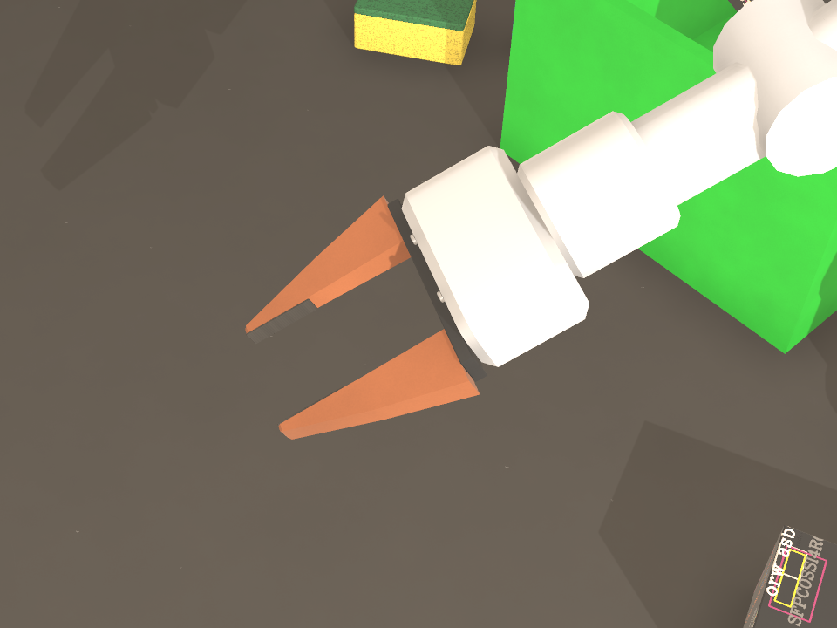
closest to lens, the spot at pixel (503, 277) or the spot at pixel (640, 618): The spot at pixel (503, 277)
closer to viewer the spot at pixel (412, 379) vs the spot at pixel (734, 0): The spot at pixel (412, 379)
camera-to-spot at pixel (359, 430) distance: 79 centimetres
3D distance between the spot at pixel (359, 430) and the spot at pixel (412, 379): 25 centimetres
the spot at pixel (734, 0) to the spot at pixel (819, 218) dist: 20 centimetres
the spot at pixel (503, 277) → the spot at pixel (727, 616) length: 29 centimetres
